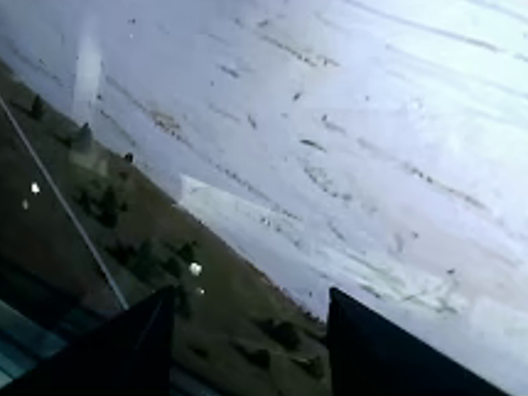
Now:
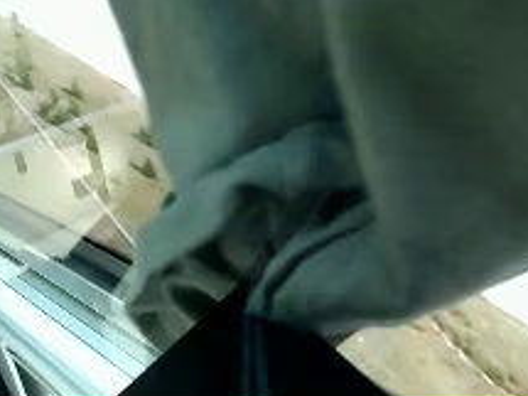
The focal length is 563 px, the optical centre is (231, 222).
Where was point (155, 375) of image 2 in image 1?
on the gripper
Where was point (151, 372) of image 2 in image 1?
on the gripper
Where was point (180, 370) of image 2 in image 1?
on the gripper
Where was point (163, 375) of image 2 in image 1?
on the gripper
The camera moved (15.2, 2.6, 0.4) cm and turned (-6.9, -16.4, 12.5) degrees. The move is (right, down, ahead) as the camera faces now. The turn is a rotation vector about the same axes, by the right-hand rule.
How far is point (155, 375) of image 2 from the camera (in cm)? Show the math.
In image 1: it moves with the camera, so can't triangulate
Depth by eye ~ 10.9 cm
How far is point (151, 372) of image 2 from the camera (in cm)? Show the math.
In image 1: it moves with the camera, so can't triangulate
Depth by eye ~ 11.0 cm
